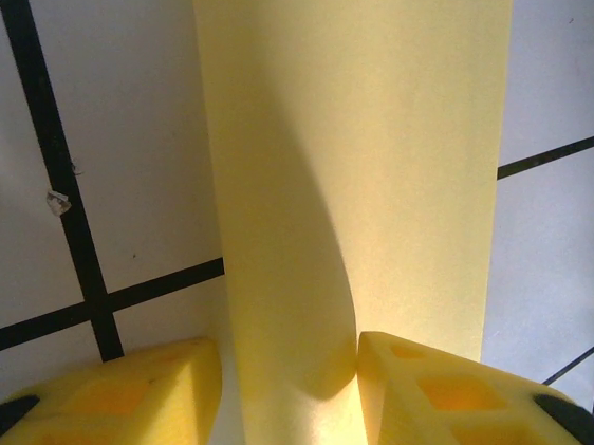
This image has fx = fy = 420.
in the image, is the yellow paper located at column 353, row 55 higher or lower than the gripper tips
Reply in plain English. In the image, the yellow paper located at column 353, row 55 appears higher than the gripper tips.
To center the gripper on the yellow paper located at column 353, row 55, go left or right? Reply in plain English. Right for the yellow paper located at column 353, row 55.
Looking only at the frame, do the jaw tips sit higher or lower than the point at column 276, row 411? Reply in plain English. The jaw tips are higher in the frame.
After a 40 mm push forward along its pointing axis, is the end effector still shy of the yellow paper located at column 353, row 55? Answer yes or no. no
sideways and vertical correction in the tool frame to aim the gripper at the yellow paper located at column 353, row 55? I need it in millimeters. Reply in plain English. Move the gripper 15 mm right and 60 mm up.
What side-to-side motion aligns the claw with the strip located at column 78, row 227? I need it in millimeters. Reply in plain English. It's 35 mm left.
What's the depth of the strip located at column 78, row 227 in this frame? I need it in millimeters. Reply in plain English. Depth: 72 mm.
